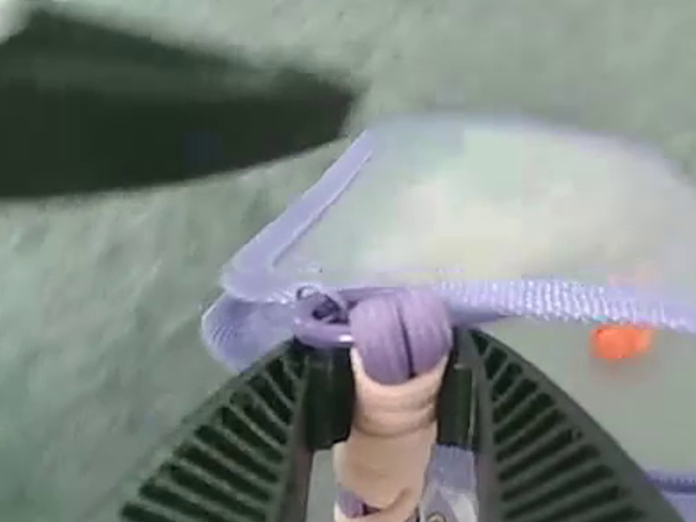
The camera is separated from the spot at pixel [577, 77] by 0.333 metres.
Comparing how far the spot at pixel [241, 512] and the spot at pixel [193, 383] are from the camera, the farther is the spot at pixel [193, 383].
When the spot at pixel [549, 123] and the spot at pixel [79, 125] are compared by camera distance, the farther is the spot at pixel [549, 123].
Comparing the spot at pixel [266, 467] with the spot at pixel [595, 25], the nearer to the camera is the spot at pixel [266, 467].
